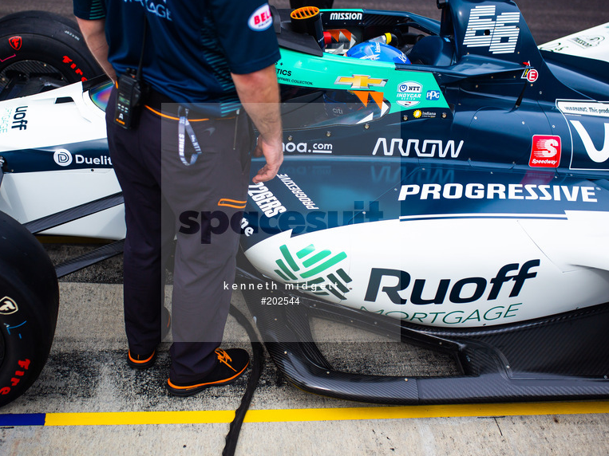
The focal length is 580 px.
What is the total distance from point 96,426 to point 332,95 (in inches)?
62.4

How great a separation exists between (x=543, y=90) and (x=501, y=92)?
0.21 meters

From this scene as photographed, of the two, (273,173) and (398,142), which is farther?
(398,142)

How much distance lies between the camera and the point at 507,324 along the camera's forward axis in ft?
7.98

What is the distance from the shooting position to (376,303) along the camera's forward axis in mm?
2286

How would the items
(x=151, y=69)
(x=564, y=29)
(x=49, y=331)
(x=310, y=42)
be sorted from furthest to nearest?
(x=564, y=29)
(x=310, y=42)
(x=49, y=331)
(x=151, y=69)

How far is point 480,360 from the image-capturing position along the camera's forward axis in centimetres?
229

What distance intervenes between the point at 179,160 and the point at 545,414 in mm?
1762

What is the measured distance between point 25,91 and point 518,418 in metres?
2.75

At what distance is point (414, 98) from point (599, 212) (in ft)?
2.78

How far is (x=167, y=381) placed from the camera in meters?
2.33

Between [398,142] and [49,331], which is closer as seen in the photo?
[49,331]

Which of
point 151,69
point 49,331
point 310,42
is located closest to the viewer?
point 151,69

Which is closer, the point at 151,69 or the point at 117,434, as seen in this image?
the point at 151,69

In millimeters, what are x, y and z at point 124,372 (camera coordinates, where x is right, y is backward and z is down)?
(-737, -2357, 595)

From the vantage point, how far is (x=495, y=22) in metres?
2.49

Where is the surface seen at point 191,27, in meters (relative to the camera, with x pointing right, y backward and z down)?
(-0.30, -1.51, -0.53)

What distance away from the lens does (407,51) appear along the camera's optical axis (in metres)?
3.23

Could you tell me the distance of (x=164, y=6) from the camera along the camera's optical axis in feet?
4.82

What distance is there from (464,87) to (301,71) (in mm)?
720

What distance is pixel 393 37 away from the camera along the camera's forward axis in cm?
307

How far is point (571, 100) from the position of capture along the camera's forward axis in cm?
266

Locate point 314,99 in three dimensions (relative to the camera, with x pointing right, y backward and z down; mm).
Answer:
(39, -2387, -531)
